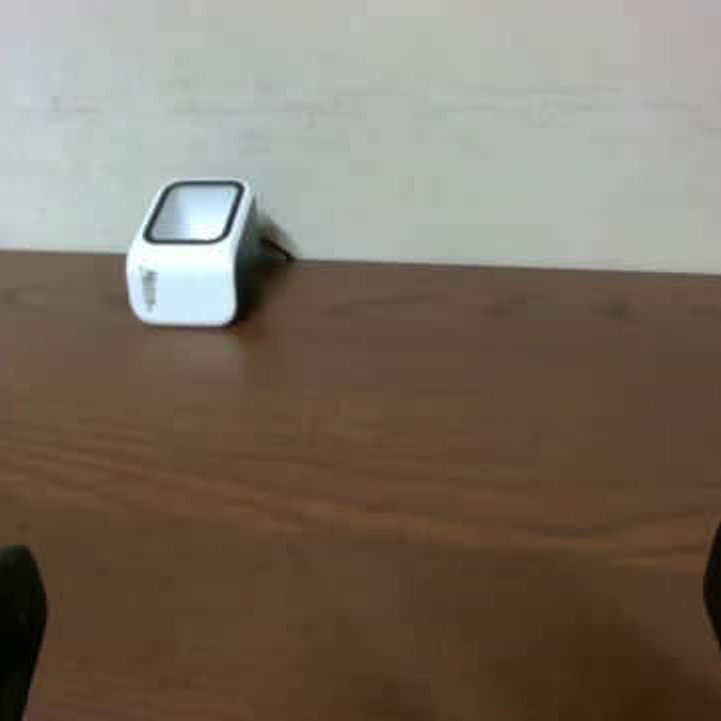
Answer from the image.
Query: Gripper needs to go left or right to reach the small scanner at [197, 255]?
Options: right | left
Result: left
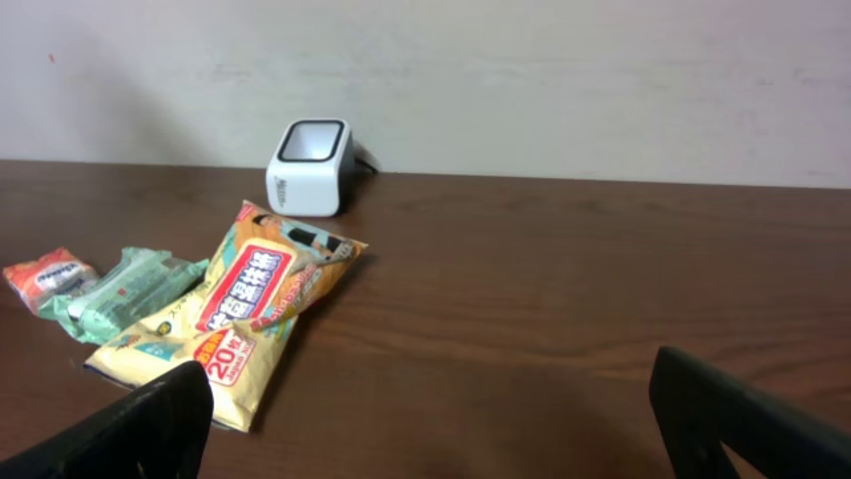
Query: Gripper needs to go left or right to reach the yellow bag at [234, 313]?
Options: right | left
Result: left
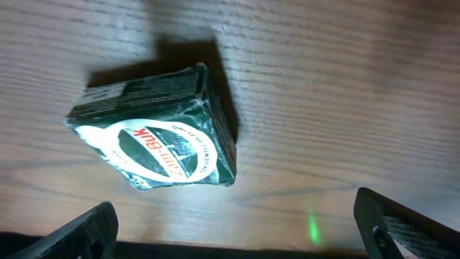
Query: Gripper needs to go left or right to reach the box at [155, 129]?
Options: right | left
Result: left
